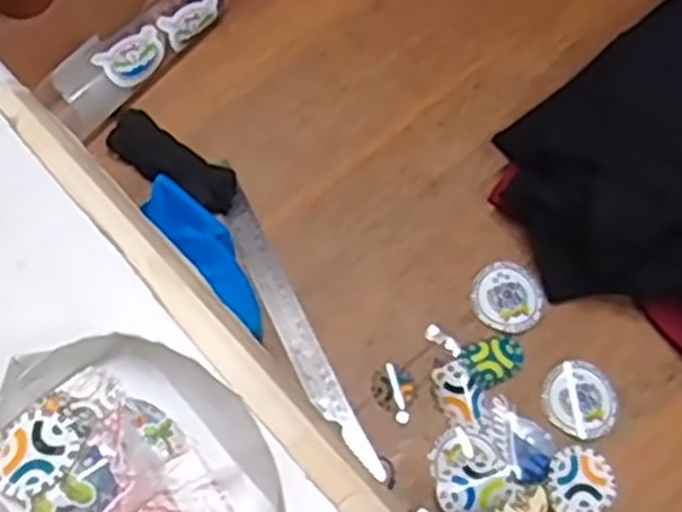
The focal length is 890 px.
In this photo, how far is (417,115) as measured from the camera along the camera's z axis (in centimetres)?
85.5

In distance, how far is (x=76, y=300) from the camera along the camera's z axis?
1.934 ft

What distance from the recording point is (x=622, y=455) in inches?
28.91

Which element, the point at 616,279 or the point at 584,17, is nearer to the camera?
the point at 616,279

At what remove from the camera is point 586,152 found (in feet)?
2.45

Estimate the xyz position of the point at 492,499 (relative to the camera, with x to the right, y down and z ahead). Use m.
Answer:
(0.118, 0.190, 0.703)

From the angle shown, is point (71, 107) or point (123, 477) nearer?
point (123, 477)

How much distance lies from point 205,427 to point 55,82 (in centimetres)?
41.5

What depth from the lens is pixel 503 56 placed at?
89.7cm

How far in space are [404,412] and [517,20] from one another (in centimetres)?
43.1

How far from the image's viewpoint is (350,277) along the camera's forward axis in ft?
2.61

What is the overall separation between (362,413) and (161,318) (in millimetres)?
223

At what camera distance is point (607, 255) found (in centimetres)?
75.2

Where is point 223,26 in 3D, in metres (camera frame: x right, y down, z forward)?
(-0.118, -0.231, 0.892)

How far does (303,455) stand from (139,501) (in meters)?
0.10

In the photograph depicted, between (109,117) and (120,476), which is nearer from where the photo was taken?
(120,476)

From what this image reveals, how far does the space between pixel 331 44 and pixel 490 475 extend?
441 millimetres

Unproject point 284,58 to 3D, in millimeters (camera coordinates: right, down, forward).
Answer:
(-55, -194, 874)

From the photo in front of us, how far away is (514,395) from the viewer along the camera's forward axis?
0.75 metres

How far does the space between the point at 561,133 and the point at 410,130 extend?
14.7cm

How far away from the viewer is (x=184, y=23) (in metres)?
0.85

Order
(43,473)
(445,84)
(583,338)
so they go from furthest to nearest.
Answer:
1. (445,84)
2. (583,338)
3. (43,473)

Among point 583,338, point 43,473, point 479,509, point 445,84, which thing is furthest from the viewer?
point 445,84
